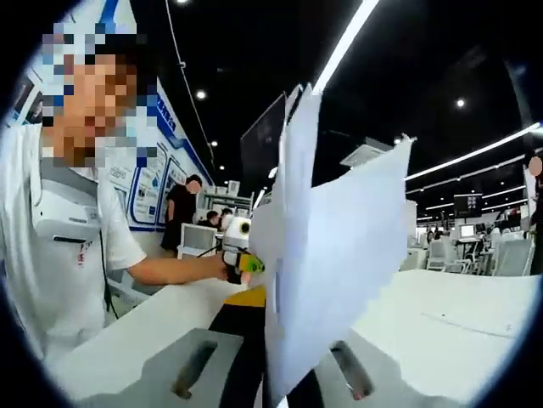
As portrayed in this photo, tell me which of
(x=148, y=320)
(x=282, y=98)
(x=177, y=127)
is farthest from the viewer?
(x=177, y=127)

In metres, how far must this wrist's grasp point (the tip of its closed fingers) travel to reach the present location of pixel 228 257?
0.192

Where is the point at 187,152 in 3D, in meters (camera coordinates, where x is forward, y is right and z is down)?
(3.340, -1.763, -1.129)

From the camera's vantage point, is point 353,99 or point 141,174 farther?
point 353,99

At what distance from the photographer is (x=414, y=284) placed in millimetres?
480

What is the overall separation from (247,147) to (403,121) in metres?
2.866

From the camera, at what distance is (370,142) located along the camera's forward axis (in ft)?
8.890

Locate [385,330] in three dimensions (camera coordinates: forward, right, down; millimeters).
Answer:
(217, 207, 226)

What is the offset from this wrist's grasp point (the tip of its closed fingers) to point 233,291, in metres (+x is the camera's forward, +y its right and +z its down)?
(0.305, -0.113, 0.171)

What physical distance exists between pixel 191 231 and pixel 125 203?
0.877m

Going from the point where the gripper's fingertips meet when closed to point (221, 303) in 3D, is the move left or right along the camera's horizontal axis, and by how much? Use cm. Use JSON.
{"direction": "left", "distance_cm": 12.0}

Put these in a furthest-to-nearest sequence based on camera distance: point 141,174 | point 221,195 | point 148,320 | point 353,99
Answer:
1. point 221,195
2. point 353,99
3. point 141,174
4. point 148,320

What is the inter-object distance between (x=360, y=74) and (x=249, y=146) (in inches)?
77.56

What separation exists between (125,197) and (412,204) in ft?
27.449

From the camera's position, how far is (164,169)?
7.767 ft

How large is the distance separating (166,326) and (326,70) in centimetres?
218.1

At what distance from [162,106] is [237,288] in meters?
2.557

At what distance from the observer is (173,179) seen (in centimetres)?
279.2

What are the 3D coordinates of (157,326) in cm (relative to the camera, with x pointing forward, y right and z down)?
(17.8, -17.0, 17.8)

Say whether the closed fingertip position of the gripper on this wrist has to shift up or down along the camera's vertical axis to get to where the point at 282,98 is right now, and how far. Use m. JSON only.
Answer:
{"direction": "up", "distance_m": 0.603}

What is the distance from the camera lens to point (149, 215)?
2.073 metres

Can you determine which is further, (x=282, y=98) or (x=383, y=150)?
(x=383, y=150)

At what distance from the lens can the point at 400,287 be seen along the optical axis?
47.1 centimetres

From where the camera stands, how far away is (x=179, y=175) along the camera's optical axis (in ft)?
10.052

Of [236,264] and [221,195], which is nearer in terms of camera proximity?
[236,264]

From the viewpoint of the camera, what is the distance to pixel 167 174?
2.512 metres

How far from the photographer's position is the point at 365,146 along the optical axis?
2712mm
